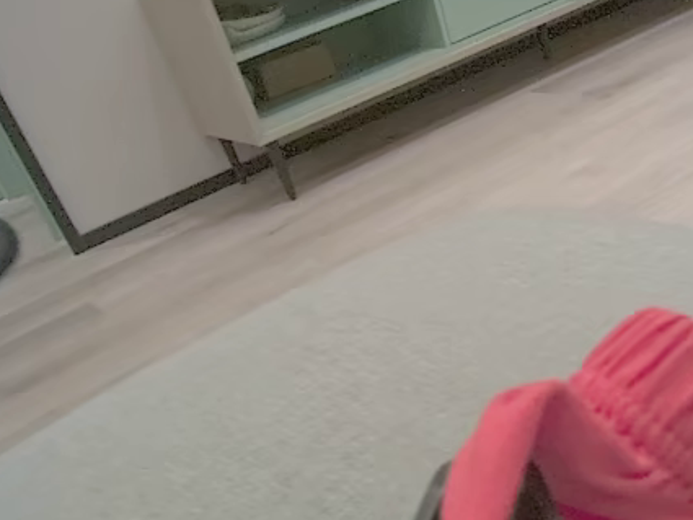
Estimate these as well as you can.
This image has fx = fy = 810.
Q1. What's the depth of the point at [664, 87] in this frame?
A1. That's 1871 mm.

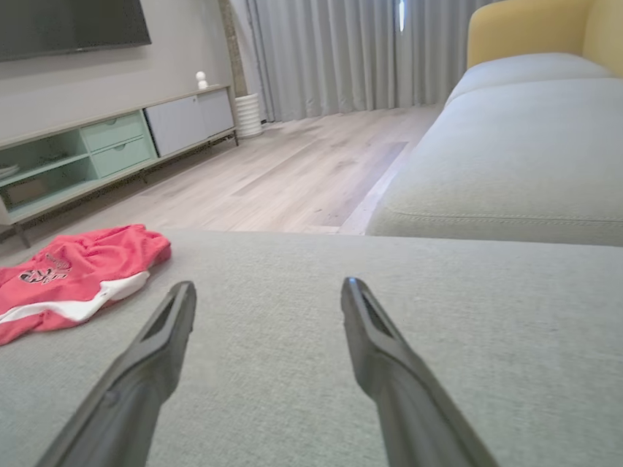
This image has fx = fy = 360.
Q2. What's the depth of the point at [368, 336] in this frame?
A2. That's 84 mm.

